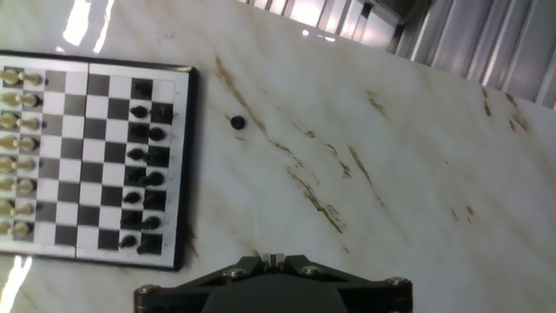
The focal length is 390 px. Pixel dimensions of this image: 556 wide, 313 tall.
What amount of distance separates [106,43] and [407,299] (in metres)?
0.415

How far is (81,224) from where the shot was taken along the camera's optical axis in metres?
0.413

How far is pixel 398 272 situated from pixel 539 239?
151 millimetres

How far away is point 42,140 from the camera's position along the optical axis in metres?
0.415

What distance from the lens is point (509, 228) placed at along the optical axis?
41.3 cm

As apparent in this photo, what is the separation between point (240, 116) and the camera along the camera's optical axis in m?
0.418

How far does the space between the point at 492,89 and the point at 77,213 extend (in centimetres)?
45.3

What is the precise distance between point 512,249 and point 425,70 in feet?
0.682

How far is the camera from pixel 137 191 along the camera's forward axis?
0.408 m

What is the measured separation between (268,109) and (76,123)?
20.2 cm

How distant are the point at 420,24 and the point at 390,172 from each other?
0.524 ft

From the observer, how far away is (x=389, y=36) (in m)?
0.419

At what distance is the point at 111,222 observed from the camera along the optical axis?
412mm

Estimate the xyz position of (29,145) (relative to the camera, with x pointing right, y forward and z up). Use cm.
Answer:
(-26.1, 40.9, 0.8)

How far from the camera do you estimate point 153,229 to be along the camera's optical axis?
40.1 cm

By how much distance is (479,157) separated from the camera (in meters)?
0.414

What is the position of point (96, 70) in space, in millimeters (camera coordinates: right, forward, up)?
(-192, 411, 86)

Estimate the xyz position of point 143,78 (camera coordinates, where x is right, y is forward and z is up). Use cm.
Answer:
(-14.2, 40.9, 7.7)
